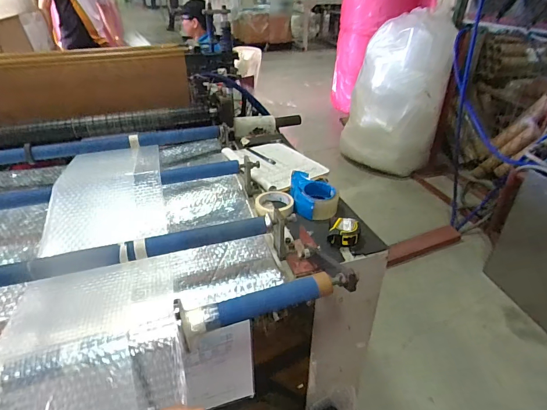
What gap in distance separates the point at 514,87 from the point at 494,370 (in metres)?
1.909

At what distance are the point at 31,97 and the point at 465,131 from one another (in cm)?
257.1

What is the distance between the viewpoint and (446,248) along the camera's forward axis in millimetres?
1633

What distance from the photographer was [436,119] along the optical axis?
2322 millimetres

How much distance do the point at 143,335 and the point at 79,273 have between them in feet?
0.687

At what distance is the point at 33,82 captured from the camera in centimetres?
117.1

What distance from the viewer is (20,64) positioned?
1141 millimetres

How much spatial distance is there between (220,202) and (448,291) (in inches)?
47.56

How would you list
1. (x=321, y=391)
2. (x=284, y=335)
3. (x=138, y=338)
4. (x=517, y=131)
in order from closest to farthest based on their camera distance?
(x=138, y=338)
(x=284, y=335)
(x=321, y=391)
(x=517, y=131)

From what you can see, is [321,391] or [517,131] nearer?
[321,391]

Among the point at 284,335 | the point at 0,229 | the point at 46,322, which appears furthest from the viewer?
the point at 0,229

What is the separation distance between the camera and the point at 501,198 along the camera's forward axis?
5.595 ft

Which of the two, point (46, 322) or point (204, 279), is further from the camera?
point (204, 279)

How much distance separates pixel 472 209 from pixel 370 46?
4.097 ft

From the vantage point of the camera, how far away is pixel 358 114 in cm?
250.4

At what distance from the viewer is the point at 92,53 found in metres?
1.221

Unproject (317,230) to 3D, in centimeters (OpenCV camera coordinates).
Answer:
(10.0, 5.9, 80.7)

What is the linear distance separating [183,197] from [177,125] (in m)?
0.375

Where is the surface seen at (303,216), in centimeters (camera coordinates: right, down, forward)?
(7.1, 2.7, 85.2)

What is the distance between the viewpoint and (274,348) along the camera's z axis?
79.3 cm

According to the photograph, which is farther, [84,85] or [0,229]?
[84,85]

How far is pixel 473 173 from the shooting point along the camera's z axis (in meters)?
2.223

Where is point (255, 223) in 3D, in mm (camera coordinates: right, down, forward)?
(-35, 35, 675)
